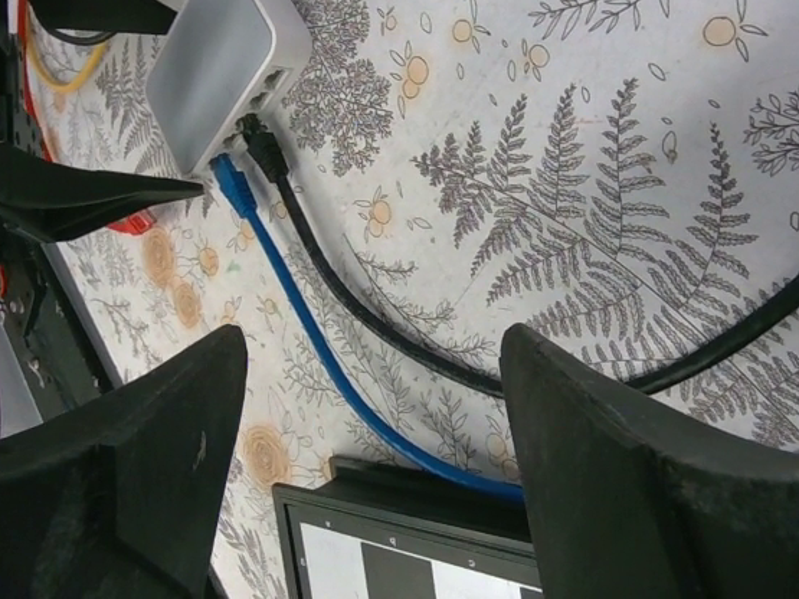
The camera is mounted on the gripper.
Q1. Does the TCP fall short of the floral cloth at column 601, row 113 after 3.5 cm along its heading?
A1. yes

Q2. does the gripper need to shift left to line up with the floral cloth
A2. no

